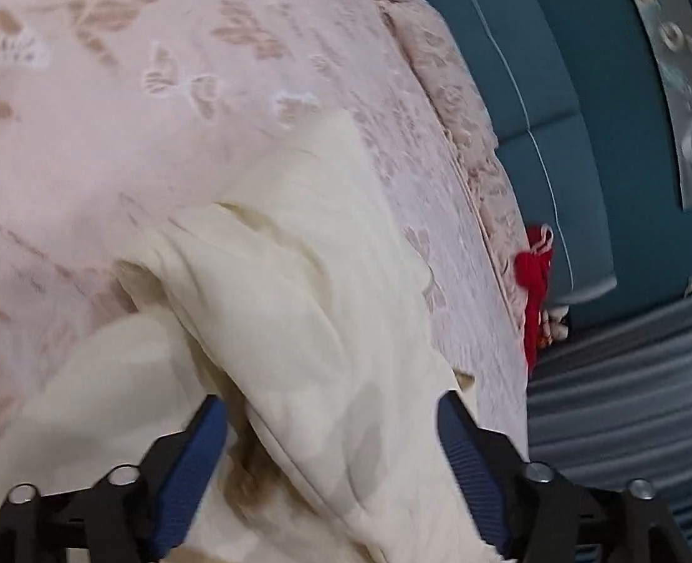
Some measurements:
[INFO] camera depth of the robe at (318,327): 0.15 meters
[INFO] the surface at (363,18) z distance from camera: 0.74 meters
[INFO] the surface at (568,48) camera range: 1.25 meters
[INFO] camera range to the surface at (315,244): 0.16 meters
